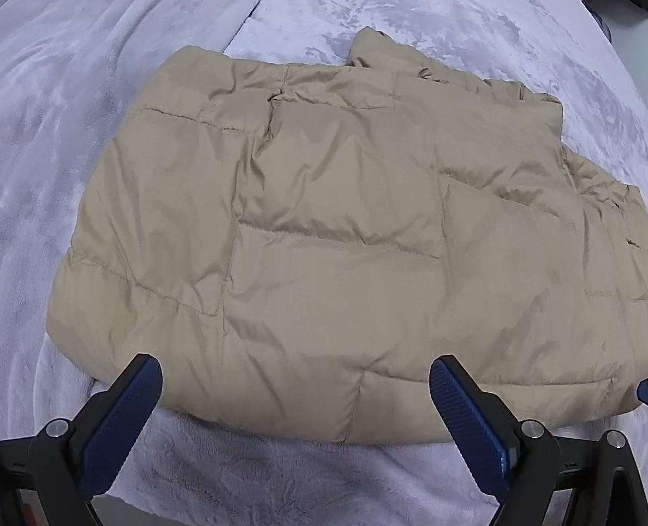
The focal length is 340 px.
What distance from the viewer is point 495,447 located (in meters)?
0.064

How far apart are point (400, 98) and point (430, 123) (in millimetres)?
36

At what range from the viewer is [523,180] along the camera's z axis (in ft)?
0.709

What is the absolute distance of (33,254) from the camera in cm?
19.9

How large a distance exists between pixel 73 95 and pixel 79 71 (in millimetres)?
35

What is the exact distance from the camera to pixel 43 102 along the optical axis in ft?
0.747

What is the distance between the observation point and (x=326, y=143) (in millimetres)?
202

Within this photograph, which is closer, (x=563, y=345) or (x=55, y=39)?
(x=563, y=345)

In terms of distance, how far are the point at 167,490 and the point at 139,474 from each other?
0.021 meters

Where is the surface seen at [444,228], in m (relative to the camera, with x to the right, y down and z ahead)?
(0.072, -0.020, 0.191)

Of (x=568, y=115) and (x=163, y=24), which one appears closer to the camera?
(x=163, y=24)

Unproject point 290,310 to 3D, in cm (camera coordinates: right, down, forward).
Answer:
(-1.7, 2.5, 17.4)

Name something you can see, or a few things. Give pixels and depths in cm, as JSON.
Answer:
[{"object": "tan quilted puffer jacket", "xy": [346, 244], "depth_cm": 18.8}]

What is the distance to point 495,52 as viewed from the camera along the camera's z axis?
1.214ft

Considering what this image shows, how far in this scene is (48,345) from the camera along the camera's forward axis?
17.9cm

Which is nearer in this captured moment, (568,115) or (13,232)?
(13,232)

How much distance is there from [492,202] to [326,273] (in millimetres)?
122

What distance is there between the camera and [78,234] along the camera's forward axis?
6.52 inches
